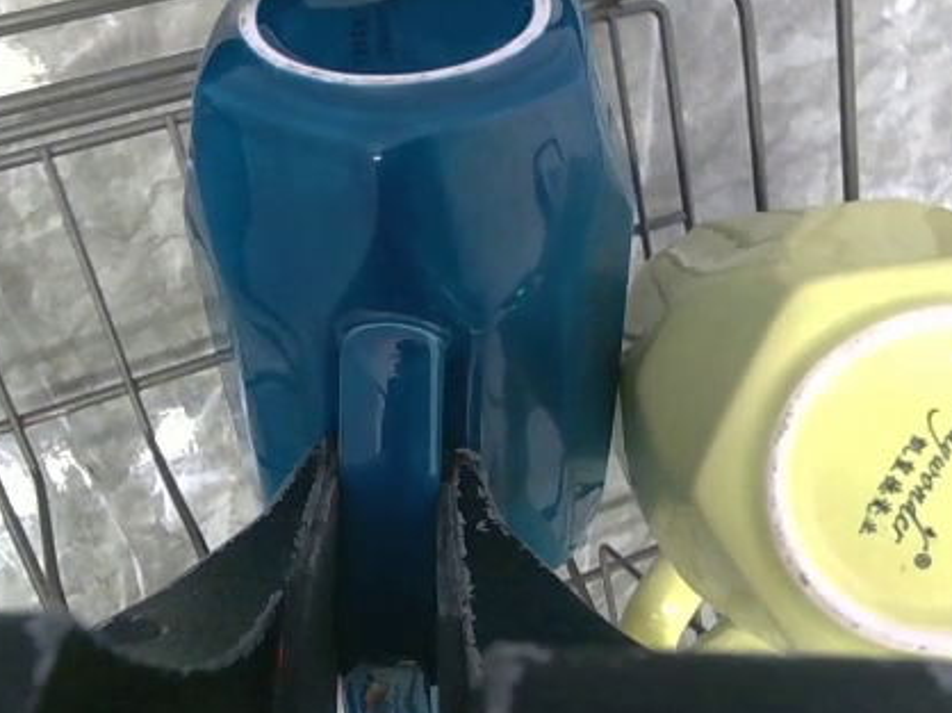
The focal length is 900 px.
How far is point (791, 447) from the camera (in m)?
0.118
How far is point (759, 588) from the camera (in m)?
0.125
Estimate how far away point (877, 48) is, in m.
0.297
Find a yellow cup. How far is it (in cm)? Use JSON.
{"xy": [898, 431], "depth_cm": 11.6}
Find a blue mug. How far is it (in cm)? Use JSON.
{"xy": [411, 203], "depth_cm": 12.1}
